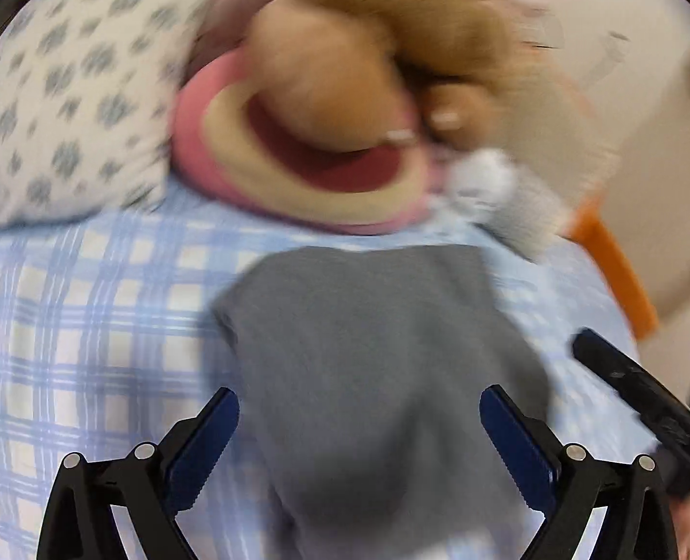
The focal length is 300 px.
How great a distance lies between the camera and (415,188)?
348mm

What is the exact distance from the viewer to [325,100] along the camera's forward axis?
212 mm

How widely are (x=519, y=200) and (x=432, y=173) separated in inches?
7.77

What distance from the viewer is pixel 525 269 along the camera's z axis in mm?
531

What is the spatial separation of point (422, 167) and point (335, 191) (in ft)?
0.401

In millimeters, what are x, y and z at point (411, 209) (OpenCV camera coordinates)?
(85, -92, 377)

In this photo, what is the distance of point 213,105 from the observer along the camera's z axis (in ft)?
0.799

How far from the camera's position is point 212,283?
0.244 m

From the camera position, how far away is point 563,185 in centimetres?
41.8

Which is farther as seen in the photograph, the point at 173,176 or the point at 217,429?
the point at 173,176

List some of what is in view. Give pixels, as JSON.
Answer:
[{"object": "grey garment", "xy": [368, 359]}, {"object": "blue plaid sheet", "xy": [85, 320]}]

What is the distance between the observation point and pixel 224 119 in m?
0.247

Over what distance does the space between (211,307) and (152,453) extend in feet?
0.581

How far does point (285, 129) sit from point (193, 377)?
0.224m

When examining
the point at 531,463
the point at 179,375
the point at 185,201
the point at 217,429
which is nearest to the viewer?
the point at 531,463

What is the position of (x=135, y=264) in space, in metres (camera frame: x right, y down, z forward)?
(-0.184, -0.018, 0.218)

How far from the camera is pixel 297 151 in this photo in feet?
0.872

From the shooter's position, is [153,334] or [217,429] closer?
[217,429]
